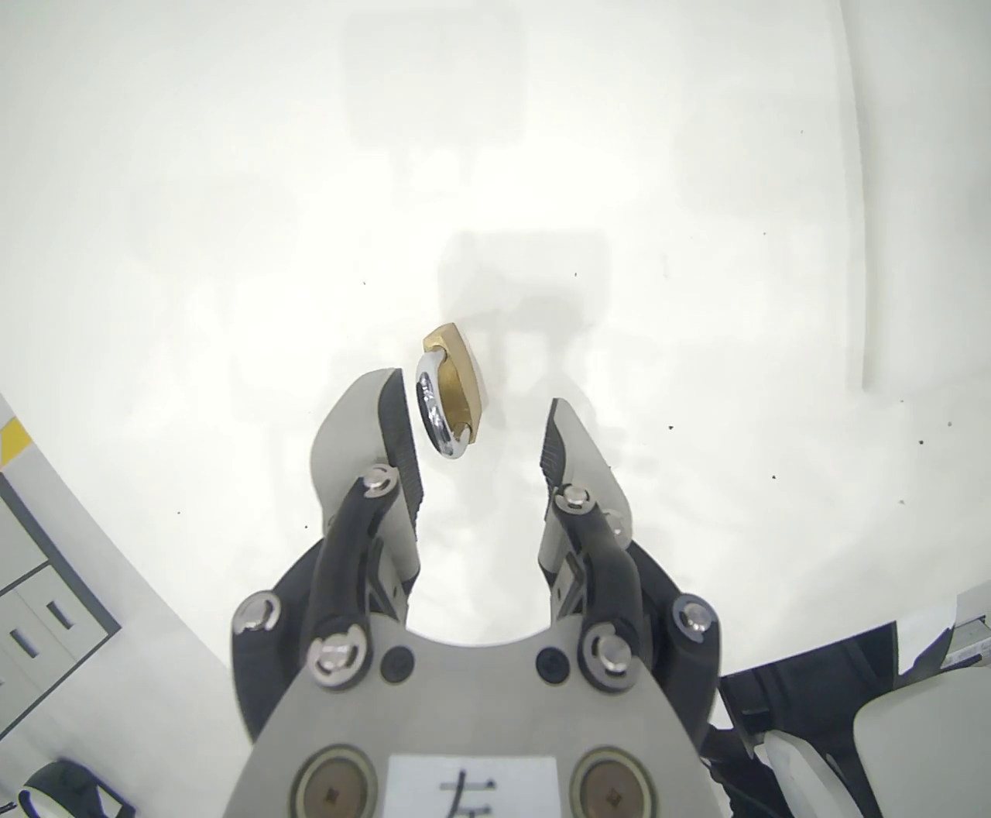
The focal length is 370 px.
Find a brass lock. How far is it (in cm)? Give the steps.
Pixel: (456, 372)
Opposite edges: (436, 329), (461, 455)
Span in pixels = sqrt((461 - 436)**2 + (455 - 329)**2) = 128 px
Actual span ~ 4.8 cm
Distance from the camera = focal length * actual span / span in pixels = 370 * 4.8 / 128 = 13.9 cm
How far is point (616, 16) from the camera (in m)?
0.121
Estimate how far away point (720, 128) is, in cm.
12.9
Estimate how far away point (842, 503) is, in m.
0.174
